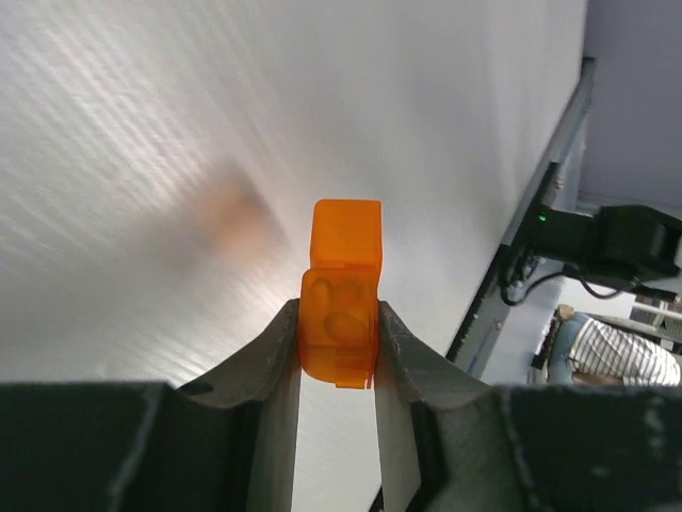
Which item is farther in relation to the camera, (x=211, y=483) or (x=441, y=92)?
(x=441, y=92)

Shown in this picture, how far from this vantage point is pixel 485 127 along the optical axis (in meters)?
0.337

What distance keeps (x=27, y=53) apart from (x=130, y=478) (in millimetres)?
103

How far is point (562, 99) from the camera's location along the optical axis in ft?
1.745

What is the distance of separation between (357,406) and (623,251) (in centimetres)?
35.9

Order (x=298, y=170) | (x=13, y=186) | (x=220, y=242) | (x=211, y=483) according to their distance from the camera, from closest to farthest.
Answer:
(x=211, y=483) < (x=13, y=186) < (x=220, y=242) < (x=298, y=170)

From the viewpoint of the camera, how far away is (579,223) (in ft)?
1.636

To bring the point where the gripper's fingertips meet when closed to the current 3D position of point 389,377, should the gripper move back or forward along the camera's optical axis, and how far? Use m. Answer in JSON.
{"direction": "back", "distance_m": 0.067}

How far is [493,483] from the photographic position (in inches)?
1.16

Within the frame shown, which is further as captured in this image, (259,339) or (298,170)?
(298,170)

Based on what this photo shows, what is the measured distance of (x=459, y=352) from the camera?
0.430 meters

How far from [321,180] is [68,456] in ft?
0.544

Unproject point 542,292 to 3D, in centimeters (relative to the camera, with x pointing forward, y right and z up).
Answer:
(77.8, 37.2, -6.3)

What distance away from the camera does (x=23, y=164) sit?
0.099 m

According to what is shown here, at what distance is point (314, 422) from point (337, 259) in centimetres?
14.0

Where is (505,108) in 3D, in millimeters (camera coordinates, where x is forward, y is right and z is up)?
(365, 142, 133)

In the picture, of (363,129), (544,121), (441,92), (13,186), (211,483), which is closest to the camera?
(211,483)

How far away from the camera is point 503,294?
501 mm

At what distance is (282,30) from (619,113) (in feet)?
2.406

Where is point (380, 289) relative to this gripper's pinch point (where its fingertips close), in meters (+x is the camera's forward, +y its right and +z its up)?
(0.112, 0.025, -0.001)

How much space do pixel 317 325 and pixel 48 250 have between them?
7.4 cm

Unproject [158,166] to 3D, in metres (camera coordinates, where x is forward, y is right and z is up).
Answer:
(0.126, -0.057, 0.028)

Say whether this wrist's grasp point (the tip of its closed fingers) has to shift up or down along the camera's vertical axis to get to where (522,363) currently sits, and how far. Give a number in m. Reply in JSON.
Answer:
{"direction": "down", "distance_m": 0.183}

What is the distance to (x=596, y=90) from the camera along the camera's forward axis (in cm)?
67.1

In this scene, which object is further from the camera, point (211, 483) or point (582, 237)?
point (582, 237)

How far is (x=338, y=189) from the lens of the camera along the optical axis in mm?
200

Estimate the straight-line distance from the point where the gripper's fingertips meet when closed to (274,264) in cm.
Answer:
4.3
